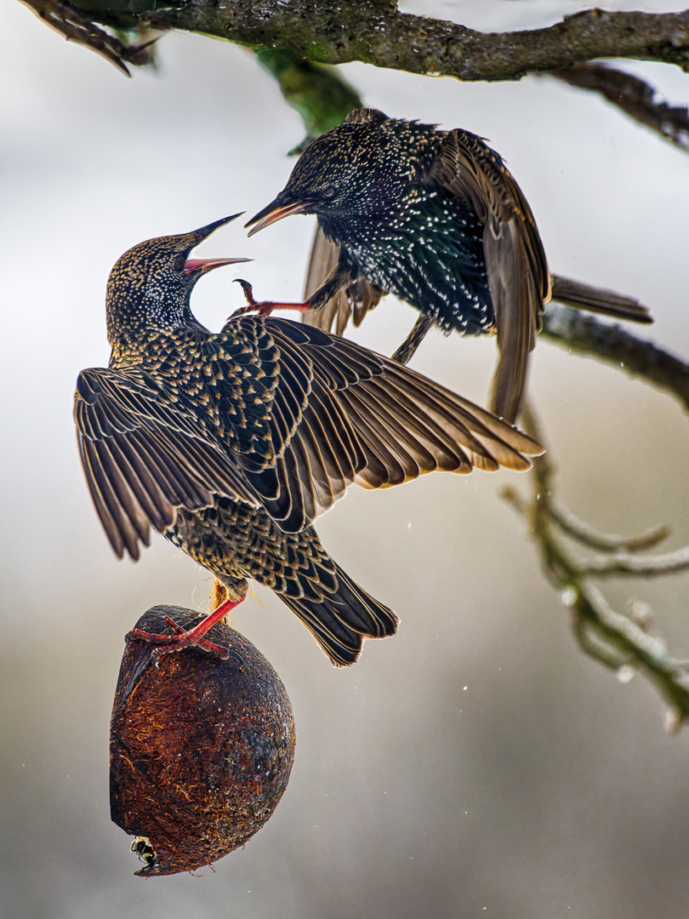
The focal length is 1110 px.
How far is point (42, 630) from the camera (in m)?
0.531
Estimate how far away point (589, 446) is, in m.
0.538
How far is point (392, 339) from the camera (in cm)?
50.0
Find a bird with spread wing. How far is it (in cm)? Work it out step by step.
Location: (259, 442)
Edge pixels: (93, 368), (526, 468)
Span in pixels = √((526 − 93)² + (468 − 368)²) = 444 px
Real span ≈ 18.5 cm
Distance = focal length × real span ÷ span in pixels = 1110 × 18.5 ÷ 444 = 46.2 cm
